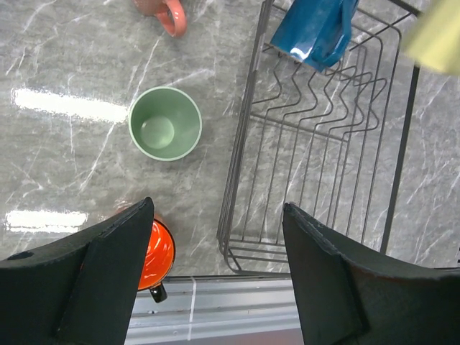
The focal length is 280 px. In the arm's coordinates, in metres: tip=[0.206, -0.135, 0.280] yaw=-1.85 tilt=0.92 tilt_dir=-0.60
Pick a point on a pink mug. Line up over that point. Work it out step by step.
Pink mug: at (175, 26)
Spot straight below the gripper: (152, 180)
Offset right in the picture ~ 0.015 m
Offset up in the picture ~ 0.184 m
Picture right, in the arm's axes = (cos(yaw), sin(yaw)) = (cos(-1.85), sin(-1.85)) = (-0.276, -0.961)
Picture up, in the arm's axes = (-sin(yaw), cos(yaw)) = (0.961, -0.276)
Move = offset right * picture right + offset up * picture up = 0.015 * (-0.276, -0.961) + 0.184 * (0.961, -0.276) = (0.173, -0.065) m
New position = tip + move = (0.206, -0.135) + (0.173, -0.065) = (0.379, -0.200) m
Distance to move = sqrt(0.173**2 + (-0.065)**2) = 0.185 m
Lined up to begin with (within 0.02 m)? 0.185 >= 0.02, so no
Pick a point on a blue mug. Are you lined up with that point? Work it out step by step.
Blue mug: at (313, 32)
Spot straight below the gripper: (152, 180)
Offset right in the picture ~ 0.178 m
Offset up in the picture ~ 0.189 m
Picture right, in the arm's axes = (cos(yaw), sin(yaw)) = (cos(-1.85), sin(-1.85)) = (-0.276, -0.961)
Picture up, in the arm's axes = (-sin(yaw), cos(yaw)) = (0.961, -0.276)
Move = offset right * picture right + offset up * picture up = 0.178 * (-0.276, -0.961) + 0.189 * (0.961, -0.276) = (0.133, -0.223) m
New position = tip + move = (0.206, -0.135) + (0.133, -0.223) = (0.339, -0.358) m
Distance to move = sqrt(0.133**2 + (-0.223)**2) = 0.260 m
Lined up (within 0.02 m)? 0.260 >= 0.02, so no
